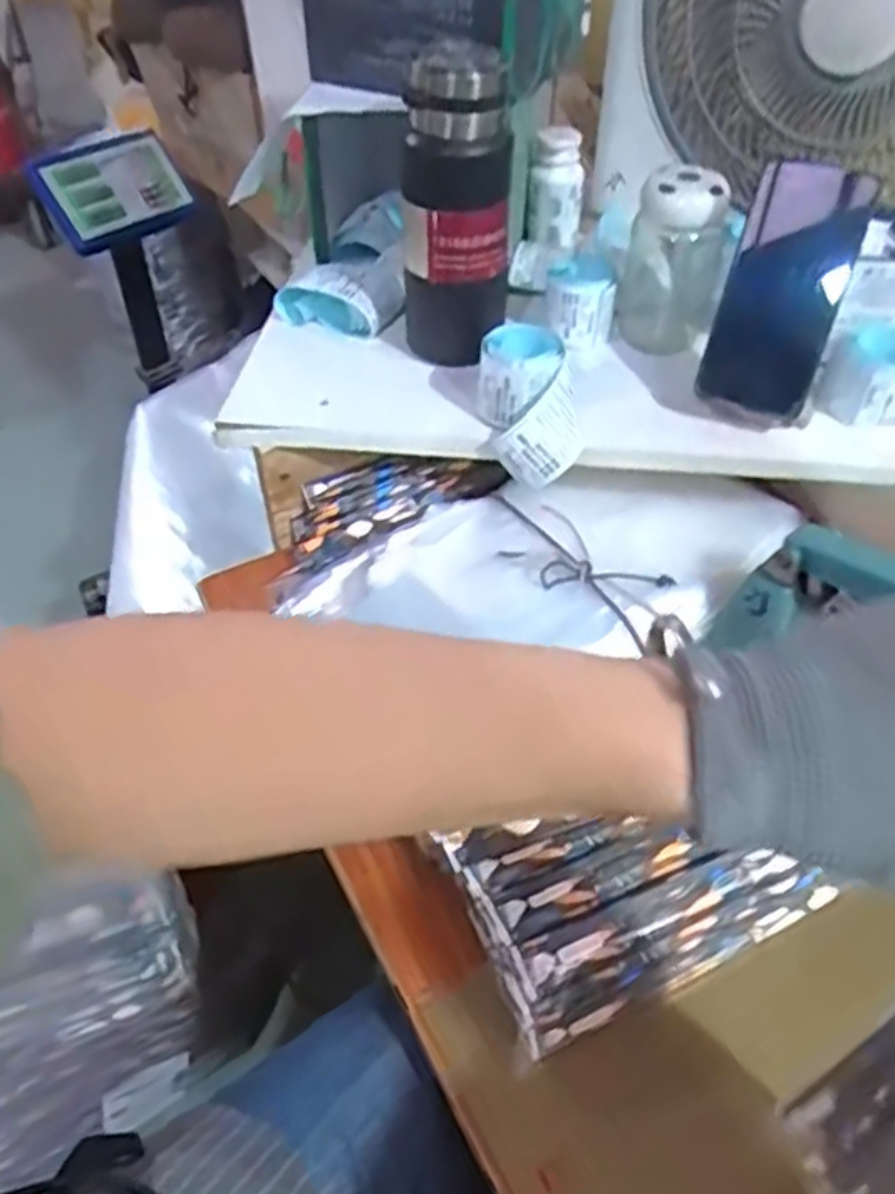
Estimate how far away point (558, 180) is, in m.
0.766
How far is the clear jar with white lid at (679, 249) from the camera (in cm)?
70.0
